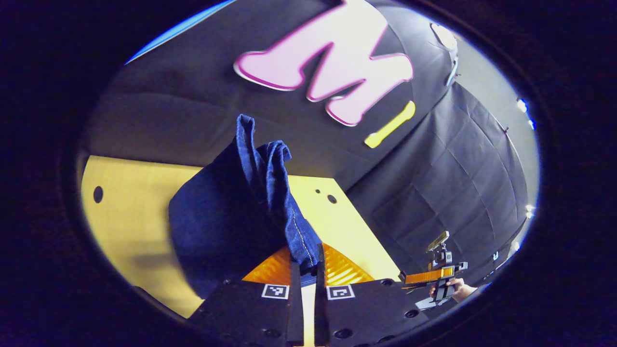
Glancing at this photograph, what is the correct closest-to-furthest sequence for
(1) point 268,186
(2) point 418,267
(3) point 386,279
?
(3) point 386,279 → (1) point 268,186 → (2) point 418,267

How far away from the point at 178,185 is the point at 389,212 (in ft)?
3.618

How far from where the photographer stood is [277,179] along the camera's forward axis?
0.130 m

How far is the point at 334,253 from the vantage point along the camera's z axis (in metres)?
0.115

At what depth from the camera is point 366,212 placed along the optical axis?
39.37 inches

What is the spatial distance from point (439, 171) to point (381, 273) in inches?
28.64

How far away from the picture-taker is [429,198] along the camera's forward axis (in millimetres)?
735

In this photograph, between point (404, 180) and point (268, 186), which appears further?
point (404, 180)

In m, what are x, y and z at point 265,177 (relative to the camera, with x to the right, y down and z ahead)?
(-0.037, 0.002, 0.130)

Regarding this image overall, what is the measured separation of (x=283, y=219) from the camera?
0.121 metres

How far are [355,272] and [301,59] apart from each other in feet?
1.271

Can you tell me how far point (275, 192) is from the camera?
0.420 feet

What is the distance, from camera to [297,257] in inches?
4.17

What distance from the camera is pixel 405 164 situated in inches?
31.91

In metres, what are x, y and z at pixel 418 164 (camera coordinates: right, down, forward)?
(0.676, -0.079, 0.766)

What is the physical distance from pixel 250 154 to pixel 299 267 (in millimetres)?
116

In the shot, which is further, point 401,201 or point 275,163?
point 401,201
